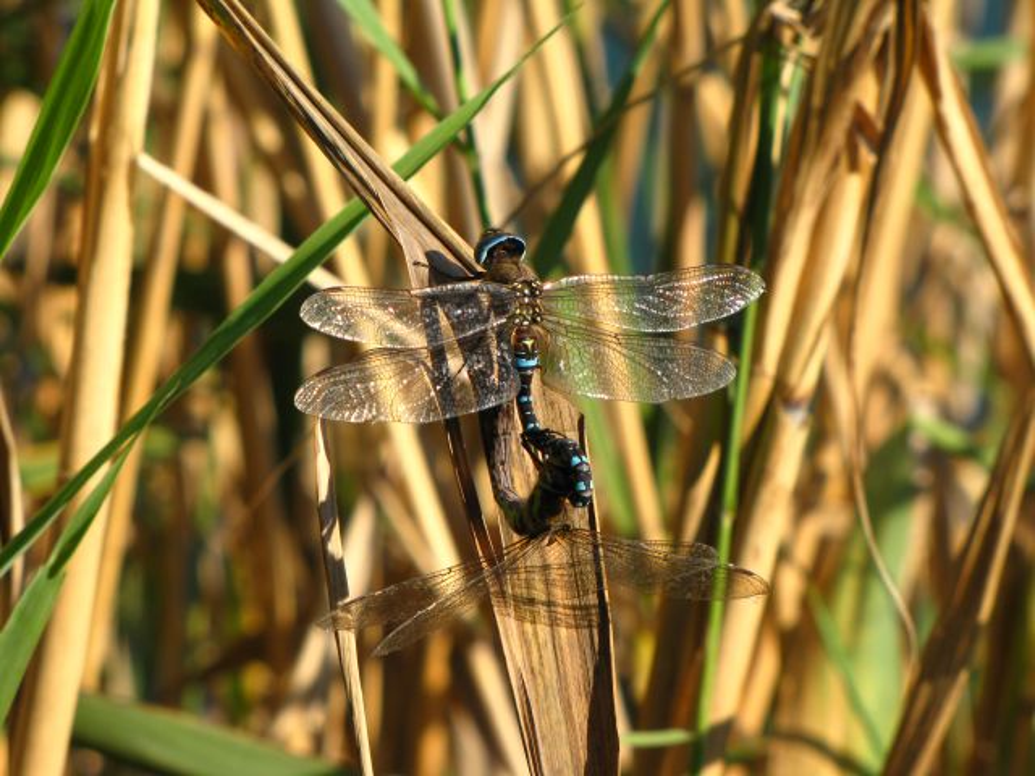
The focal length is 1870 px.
In camera coordinates, the lower dragonfly at (544, 586) has a depth of 0.335 metres.
In camera coordinates, the spot at (565, 455) has a depth of 0.333 metres.
In camera coordinates, the spot at (584, 555) has a depth of 0.346 metres.
In camera coordinates, the spot at (547, 327) has a depth of 0.409 metres.
In camera coordinates, the spot at (838, 202) has a depth of 0.378 metres.
The spot at (547, 327) lies at a distance from the lower dragonfly at (544, 586) of about 0.089 metres.
distance from the spot at (838, 202) to the spot at (565, 455) is roughly 0.087 metres
